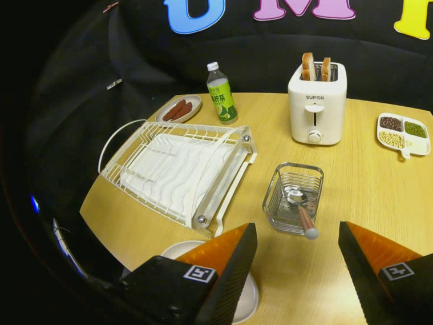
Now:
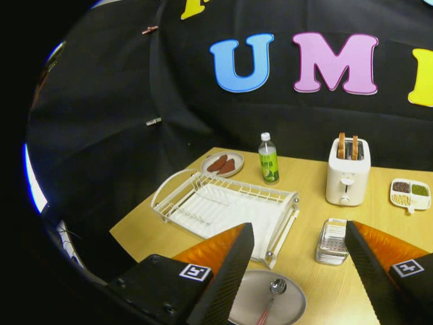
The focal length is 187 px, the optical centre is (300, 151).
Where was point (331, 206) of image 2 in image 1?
[298, 146]
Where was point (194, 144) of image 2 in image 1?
[158, 98]
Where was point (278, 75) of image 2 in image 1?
[236, 10]
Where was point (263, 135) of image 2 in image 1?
[210, 65]
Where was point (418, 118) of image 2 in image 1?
[407, 50]
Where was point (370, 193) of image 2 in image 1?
[350, 129]
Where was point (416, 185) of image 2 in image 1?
[409, 123]
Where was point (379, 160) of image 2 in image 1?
[361, 92]
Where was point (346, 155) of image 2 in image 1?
[313, 77]
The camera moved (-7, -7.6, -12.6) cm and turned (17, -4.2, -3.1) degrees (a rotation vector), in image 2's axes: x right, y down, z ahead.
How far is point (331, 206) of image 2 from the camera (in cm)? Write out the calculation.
Match in image 1: (298, 146)
Lens distortion: too large to triangulate
Depth ≈ 54.7 cm
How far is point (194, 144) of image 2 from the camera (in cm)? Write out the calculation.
Match in image 1: (158, 98)
Lens distortion: too large to triangulate
Depth ≈ 103.2 cm
